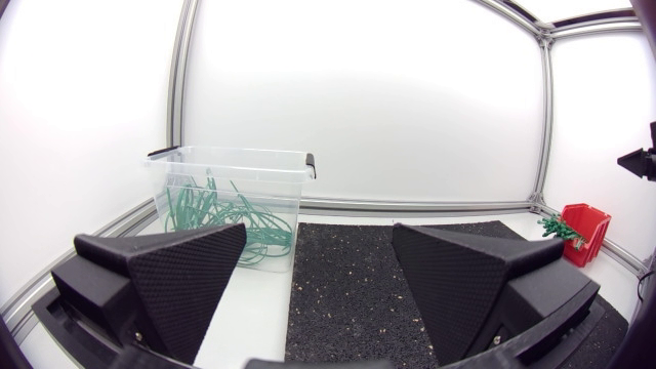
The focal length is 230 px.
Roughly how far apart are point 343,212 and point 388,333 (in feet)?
1.33

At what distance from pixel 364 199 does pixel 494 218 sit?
474 mm

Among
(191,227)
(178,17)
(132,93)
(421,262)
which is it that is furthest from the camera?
(178,17)

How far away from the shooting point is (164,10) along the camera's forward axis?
1.320 ft

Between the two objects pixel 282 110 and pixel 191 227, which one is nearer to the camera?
pixel 191 227

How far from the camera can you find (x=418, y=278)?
0.08 m

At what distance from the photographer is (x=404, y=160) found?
24.93 inches

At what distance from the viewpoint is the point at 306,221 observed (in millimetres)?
555

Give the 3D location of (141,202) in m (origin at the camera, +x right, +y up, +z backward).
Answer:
(-0.440, -0.088, -0.455)

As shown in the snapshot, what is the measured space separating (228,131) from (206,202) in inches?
13.21

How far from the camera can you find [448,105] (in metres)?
0.60

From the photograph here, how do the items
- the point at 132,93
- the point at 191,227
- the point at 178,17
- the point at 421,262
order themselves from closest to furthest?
the point at 421,262
the point at 191,227
the point at 132,93
the point at 178,17

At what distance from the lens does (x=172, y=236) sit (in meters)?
0.06

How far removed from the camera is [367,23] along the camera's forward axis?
547mm

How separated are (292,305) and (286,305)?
0.02 m

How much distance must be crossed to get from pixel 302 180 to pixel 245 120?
373 millimetres

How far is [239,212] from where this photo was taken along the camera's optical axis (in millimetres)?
319

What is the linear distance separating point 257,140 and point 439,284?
593 mm

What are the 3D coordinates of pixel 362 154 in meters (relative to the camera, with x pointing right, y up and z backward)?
(0.120, 0.035, -0.626)

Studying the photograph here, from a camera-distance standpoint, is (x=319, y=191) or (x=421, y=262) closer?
(x=421, y=262)

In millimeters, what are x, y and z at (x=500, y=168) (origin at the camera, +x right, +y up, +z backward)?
(659, -6, -652)

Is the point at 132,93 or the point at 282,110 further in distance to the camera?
the point at 282,110

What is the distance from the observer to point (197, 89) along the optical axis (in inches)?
22.50
